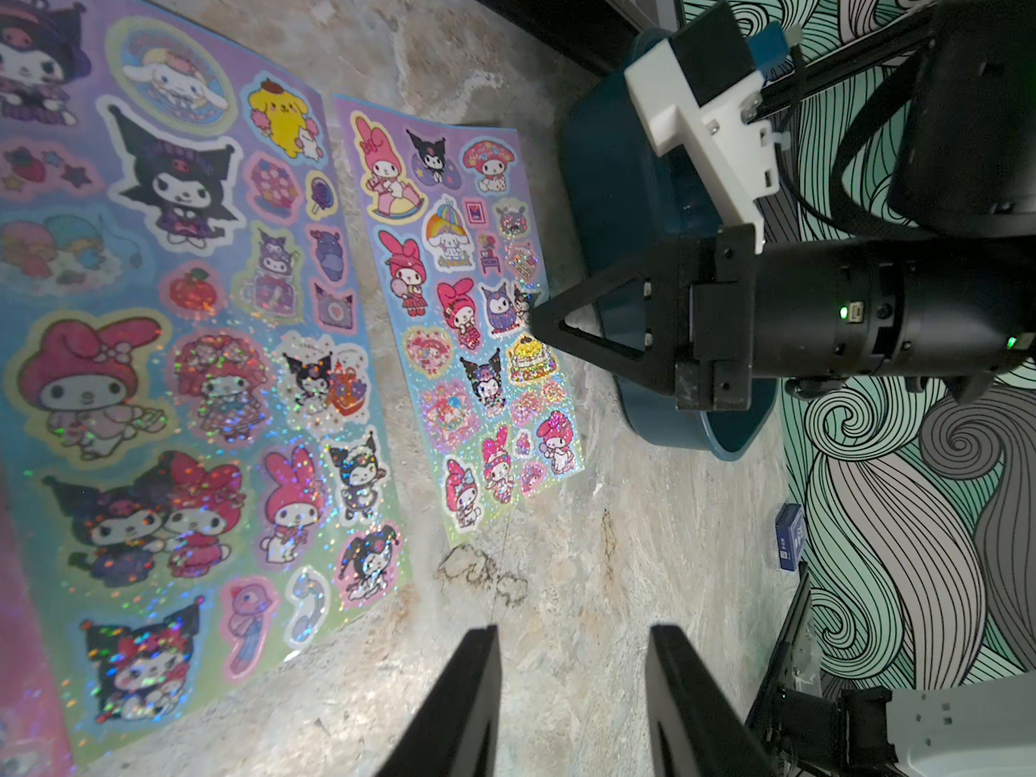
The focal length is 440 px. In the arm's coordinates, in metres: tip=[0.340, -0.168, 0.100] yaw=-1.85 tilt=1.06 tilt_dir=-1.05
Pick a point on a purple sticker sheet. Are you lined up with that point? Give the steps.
Purple sticker sheet: at (438, 176)
Spot straight below the gripper: (364, 587)
Offset right in the image ≈ 0.015 m
Offset up in the image ≈ 0.158 m
Image right, in the arm's axes = (cos(yaw), sin(yaw)) = (cos(-1.85), sin(-1.85)) = (-0.276, -0.961)
Image up, in the arm's axes = (-sin(yaw), cos(yaw)) = (0.961, -0.276)
Move = offset right × image right + offset up × image up = 0.015 × (-0.276, -0.961) + 0.158 × (0.961, -0.276) = (0.148, -0.058) m
New position = tip + move = (0.340, -0.168) + (0.148, -0.058) = (0.488, -0.226) m
Length of the move = √(0.148² + (-0.058)²) = 0.159 m
Lined up (within 0.02 m)? 0.159 ≥ 0.02, so no
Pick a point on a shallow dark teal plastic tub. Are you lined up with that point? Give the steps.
Shallow dark teal plastic tub: at (641, 201)
Spot straight below the gripper: (364, 587)
Offset right in the image ≈ 0.118 m
Offset up in the image ≈ 0.184 m
Image right, in the arm's axes = (cos(yaw), sin(yaw)) = (cos(-1.85), sin(-1.85)) = (-0.276, -0.961)
Image up, in the arm's axes = (-sin(yaw), cos(yaw)) = (0.961, -0.276)
Move = offset right × image right + offset up × image up = 0.118 × (-0.276, -0.961) + 0.184 × (0.961, -0.276) = (0.144, -0.164) m
New position = tip + move = (0.340, -0.168) + (0.144, -0.164) = (0.484, -0.332) m
Length of the move = √(0.144² + (-0.164)²) = 0.218 m
Lined up (within 0.02 m)? 0.218 ≥ 0.02, so no
